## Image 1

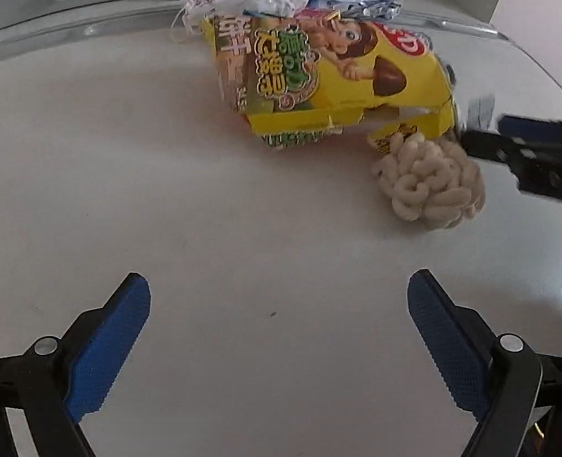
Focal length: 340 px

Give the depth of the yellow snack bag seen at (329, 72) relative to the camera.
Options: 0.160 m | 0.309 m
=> 0.160 m
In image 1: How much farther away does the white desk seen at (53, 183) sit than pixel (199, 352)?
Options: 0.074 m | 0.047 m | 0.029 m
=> 0.029 m
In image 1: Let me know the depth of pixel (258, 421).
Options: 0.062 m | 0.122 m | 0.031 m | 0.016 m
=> 0.122 m
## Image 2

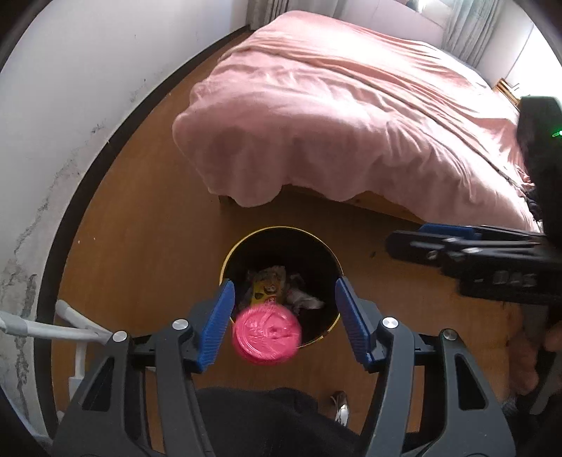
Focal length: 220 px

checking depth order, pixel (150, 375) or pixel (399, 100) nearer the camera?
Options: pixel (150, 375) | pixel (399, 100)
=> pixel (150, 375)
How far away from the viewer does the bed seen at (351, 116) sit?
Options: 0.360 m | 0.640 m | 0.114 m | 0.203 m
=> 0.360 m
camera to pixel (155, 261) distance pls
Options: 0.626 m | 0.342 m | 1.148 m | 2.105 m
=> 0.626 m
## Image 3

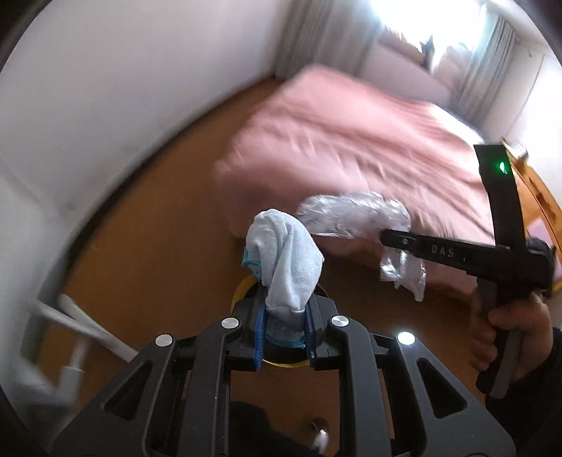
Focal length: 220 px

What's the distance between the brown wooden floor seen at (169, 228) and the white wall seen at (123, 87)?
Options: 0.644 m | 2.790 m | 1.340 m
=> 0.644 m
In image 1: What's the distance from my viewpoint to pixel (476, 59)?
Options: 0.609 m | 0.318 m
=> 0.318 m
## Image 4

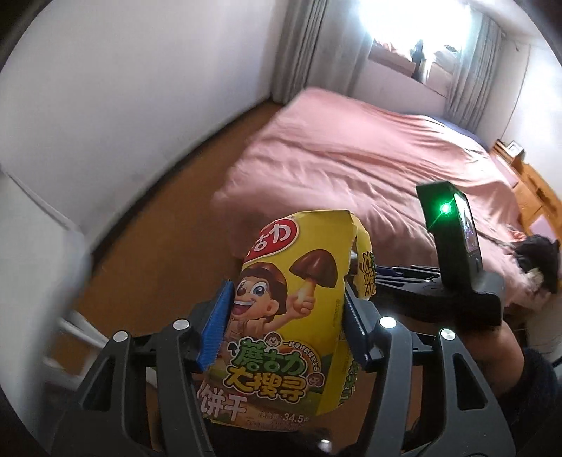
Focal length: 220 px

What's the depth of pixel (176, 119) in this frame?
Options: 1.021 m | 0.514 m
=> 1.021 m
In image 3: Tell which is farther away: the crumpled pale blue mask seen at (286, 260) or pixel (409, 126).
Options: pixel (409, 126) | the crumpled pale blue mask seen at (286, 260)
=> pixel (409, 126)
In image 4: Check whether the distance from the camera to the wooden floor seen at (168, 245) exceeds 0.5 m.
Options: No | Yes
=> Yes
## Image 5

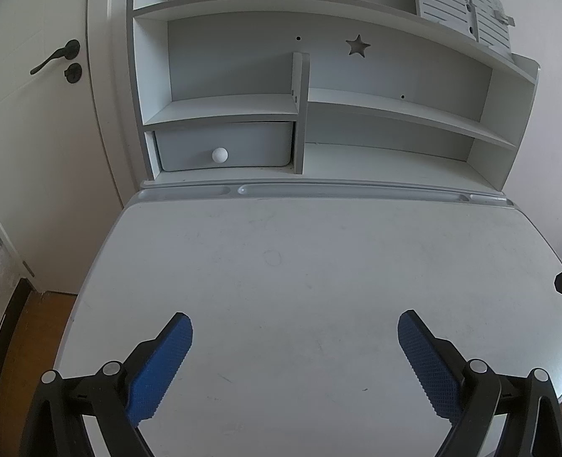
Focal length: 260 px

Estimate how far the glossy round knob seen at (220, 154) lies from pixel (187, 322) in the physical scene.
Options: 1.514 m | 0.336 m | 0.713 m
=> 0.336 m
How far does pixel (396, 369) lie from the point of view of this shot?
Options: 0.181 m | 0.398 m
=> 0.181 m
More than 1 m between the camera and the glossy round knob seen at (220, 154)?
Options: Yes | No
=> No
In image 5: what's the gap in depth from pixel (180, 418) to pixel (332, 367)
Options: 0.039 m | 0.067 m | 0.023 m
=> 0.039 m
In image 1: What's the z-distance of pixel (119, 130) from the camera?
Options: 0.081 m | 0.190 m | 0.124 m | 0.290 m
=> 0.190 m
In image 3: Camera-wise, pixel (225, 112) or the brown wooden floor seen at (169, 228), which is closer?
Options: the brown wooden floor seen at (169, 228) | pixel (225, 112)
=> the brown wooden floor seen at (169, 228)
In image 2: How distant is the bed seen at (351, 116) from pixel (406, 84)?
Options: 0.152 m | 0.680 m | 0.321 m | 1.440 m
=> 0.680 m
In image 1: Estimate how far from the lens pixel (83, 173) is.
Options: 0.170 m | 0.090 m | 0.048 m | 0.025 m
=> 0.170 m
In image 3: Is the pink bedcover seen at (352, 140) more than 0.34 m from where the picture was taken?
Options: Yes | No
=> Yes
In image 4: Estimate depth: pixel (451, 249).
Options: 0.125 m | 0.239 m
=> 0.125 m
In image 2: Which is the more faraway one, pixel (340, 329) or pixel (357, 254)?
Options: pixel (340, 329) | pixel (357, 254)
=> pixel (357, 254)
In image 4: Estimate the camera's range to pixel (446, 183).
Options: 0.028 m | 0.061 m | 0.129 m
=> 0.129 m
